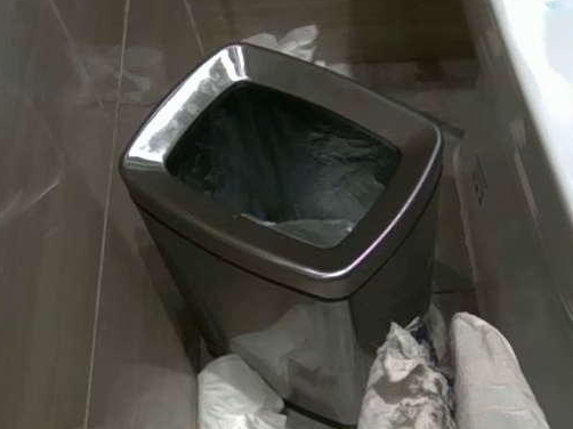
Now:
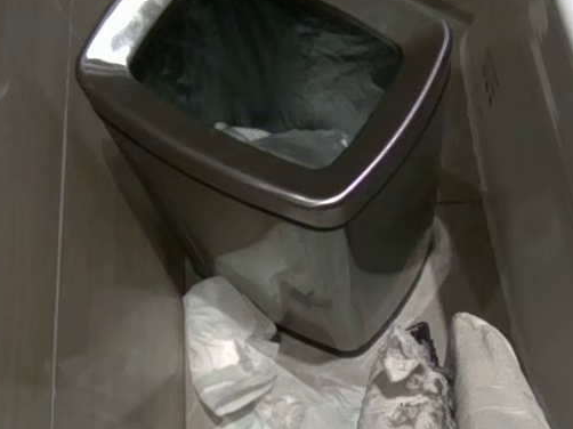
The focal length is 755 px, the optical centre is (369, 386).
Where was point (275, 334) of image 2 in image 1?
[283, 409]
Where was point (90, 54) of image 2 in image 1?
[132, 153]
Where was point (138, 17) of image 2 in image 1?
[174, 123]
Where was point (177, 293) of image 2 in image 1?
[193, 372]
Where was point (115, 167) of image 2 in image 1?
[145, 253]
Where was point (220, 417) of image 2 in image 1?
out of view
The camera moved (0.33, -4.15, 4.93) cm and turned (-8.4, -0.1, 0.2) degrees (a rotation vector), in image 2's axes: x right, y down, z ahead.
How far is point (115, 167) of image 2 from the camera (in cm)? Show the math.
Same point in image 1: (145, 253)
Lens distortion: small
Corrected for the turn = (145, 253) rotated by (8.4, 0.1, -0.2) degrees = (137, 136)
Shift in y = 136 − 167 = -31 px
Pixels from centre = 136 − 386 = -250 px
Depth = (focal length × move down − pixels from centre × move ahead) / shift = (755 × (-4.15) − (-250) × 4.93) / (-31) = (-3133.25 − (-1232.5)) / (-31) = -1900.75 / (-31) = 61.3 cm
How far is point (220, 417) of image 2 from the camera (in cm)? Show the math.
Same point in image 1: out of view, so can't triangulate
Estimated depth ≈ 74.0 cm
